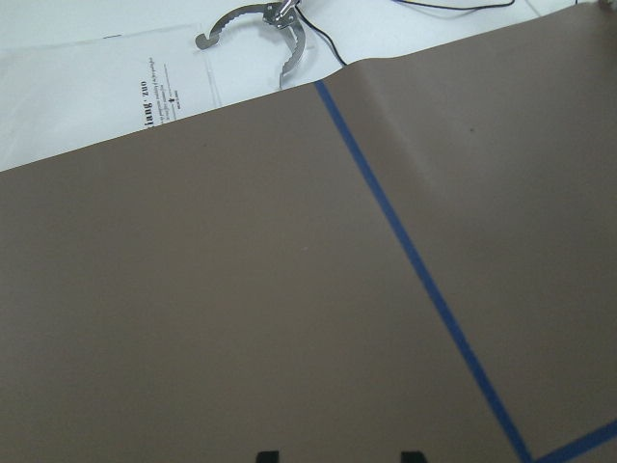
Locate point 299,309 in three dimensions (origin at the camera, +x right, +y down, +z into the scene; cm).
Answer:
(-0.8, 6.2, 37.0)

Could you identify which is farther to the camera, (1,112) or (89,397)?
(1,112)

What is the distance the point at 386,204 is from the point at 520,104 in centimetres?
19.1

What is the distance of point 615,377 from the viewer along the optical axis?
0.35 metres

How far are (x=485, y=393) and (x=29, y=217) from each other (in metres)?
0.41

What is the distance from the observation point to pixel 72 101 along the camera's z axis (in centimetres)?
57.7

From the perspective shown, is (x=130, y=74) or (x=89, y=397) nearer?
(x=89, y=397)

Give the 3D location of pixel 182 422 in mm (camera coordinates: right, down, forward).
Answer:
(-94, 140, 333)

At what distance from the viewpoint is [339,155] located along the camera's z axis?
0.43 meters

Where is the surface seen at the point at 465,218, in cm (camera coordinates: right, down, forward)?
(14.2, -1.4, 40.8)

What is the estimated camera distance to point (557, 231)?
0.40 metres

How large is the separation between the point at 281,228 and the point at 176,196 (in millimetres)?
101

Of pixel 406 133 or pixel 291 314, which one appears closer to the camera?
pixel 291 314

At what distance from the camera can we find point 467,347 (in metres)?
0.36

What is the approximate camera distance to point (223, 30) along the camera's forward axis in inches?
25.21

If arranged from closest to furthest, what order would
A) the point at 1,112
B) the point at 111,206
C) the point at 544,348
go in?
1. the point at 544,348
2. the point at 111,206
3. the point at 1,112

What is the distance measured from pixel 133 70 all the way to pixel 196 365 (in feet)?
1.43

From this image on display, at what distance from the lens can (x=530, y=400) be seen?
34.3 centimetres

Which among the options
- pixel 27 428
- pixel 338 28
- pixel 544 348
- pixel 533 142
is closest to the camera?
pixel 27 428

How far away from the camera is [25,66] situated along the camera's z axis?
601mm

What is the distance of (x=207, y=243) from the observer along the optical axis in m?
0.39

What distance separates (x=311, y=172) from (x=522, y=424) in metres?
0.27

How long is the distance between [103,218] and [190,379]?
16.6 cm
